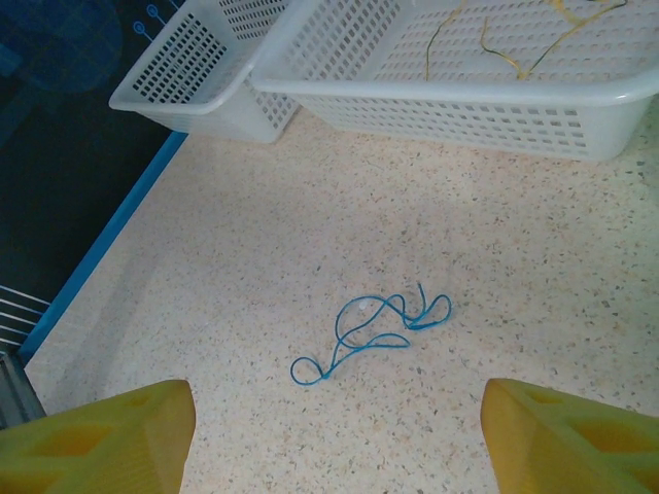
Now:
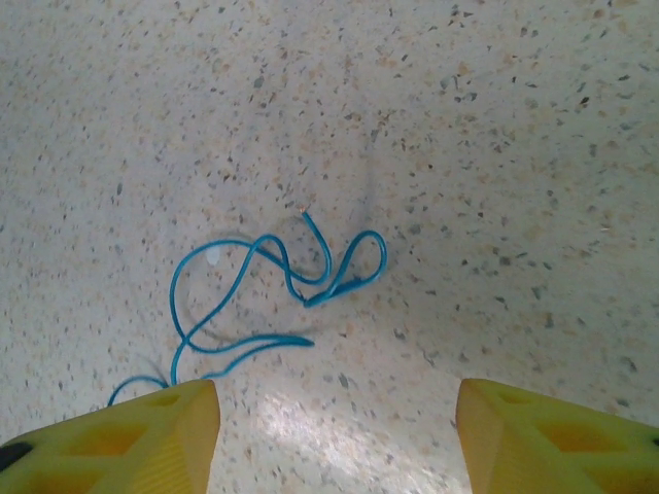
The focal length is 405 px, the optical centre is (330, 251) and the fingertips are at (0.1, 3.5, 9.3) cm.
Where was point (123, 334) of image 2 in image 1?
[300, 339]
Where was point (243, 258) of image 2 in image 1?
[379, 307]
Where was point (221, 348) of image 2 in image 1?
[356, 349]
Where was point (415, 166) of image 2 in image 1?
[470, 277]
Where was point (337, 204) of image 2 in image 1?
[431, 288]
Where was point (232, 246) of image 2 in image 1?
[374, 301]
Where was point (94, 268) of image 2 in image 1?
[292, 304]
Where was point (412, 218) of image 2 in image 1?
[465, 299]
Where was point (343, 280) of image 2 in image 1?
[428, 321]
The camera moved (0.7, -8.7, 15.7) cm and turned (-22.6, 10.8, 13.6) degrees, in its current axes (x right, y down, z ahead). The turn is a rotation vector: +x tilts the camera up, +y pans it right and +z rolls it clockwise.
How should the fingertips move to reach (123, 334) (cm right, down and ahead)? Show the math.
Match in image 1: (300, 339)
Lens distortion: small
Without the rotation = (300, 339) rotated by (22.6, -10.8, -13.6) degrees = (225, 192)
Disparity in y = 192 - 334 = -142 px
Pixels from centre = 192 - 251 = -59 px
Depth = (focal length × move down - pixels from centre × move ahead) / disparity = (405 × (-8.7) - (-59) × 15.7) / (-142) = (-3523.5 - (-926.3)) / (-142) = -2597.2 / (-142) = 18.3 cm
Right of the camera = (x - centre x) × depth / focal length = (123 - 330) × 18.3 / 405 = -9.4 cm
Down from the camera = (y - centre y) × depth / focal length = (334 - 251) × 18.3 / 405 = 3.8 cm
Offset = (right, down, depth) - fingertips = (-9.4, 3.8, 18.3) - (0.1, 3.5, 9.3) = (-9.5, 0.3, 9.0) cm
If I closed now, would that point be between the fingertips? no
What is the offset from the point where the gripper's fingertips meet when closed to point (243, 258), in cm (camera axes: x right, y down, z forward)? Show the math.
Match in image 1: (379, 307)
Lens distortion: small
Without the rotation = (379, 307) rotated by (22.6, -10.8, -13.6) degrees = (295, 141)
Disparity in y = 141 - 258 = -117 px
Pixels from centre = 141 - 251 = -110 px
Depth = (focal length × move down - pixels from centre × move ahead) / disparity = (405 × (-8.7) - (-110) × 15.7) / (-117) = (-3523.5 - (-1727)) / (-117) = -1796.5 / (-117) = 15.4 cm
Right of the camera = (x - centre x) × depth / focal length = (243 - 330) × 15.4 / 405 = -3.3 cm
Down from the camera = (y - centre y) × depth / focal length = (258 - 251) × 15.4 / 405 = 0.3 cm
Offset = (right, down, depth) - fingertips = (-3.3, 0.3, 15.4) - (0.1, 3.5, 9.3) = (-3.4, -3.2, 6.1) cm
If I closed now, would that point be between the fingertips? no
